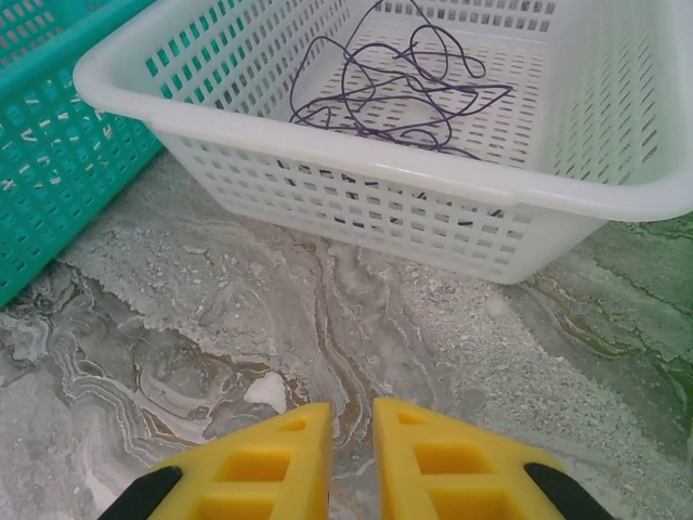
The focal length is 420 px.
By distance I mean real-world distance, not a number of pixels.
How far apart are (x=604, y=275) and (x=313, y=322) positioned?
0.165m

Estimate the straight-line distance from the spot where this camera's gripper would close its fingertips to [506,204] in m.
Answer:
0.084

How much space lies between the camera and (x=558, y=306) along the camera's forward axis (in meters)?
0.226

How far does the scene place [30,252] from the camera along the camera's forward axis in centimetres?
22.8

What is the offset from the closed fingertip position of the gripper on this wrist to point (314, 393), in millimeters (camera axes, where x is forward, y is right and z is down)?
(109, -17, 28)

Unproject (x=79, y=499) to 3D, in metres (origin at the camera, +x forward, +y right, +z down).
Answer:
(0.178, -0.114, 0.102)

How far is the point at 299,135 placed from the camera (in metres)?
0.153

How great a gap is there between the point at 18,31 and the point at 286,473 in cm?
49.0

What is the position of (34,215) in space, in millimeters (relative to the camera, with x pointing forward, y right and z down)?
(221, -166, -24)

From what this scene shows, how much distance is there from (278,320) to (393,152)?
0.120m

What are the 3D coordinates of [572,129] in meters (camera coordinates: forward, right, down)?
(0.259, 0.139, -0.081)

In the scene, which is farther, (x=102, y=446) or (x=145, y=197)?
(x=145, y=197)

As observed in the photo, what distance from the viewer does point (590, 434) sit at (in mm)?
186

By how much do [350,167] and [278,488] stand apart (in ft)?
0.355

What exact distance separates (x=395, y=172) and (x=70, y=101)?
0.177 m

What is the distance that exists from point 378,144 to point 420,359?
113 millimetres

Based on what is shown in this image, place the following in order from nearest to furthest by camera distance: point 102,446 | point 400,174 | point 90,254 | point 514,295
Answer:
point 400,174 < point 102,446 < point 514,295 < point 90,254

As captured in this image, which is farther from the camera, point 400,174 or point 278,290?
point 278,290

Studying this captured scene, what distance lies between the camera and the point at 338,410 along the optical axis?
19.7 centimetres

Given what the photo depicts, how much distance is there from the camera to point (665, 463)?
17.8 cm

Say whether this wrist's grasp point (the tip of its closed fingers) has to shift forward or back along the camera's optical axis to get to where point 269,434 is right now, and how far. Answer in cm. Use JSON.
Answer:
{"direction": "back", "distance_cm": 1.9}

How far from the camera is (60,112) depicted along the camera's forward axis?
0.210 meters

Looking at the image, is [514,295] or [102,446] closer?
[102,446]

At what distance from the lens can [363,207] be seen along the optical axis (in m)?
0.200

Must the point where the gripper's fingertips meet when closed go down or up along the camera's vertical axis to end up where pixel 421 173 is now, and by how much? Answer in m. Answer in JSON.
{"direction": "up", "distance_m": 0.064}

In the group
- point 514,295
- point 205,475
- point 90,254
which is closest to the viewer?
point 205,475

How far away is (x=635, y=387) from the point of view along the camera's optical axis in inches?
7.79
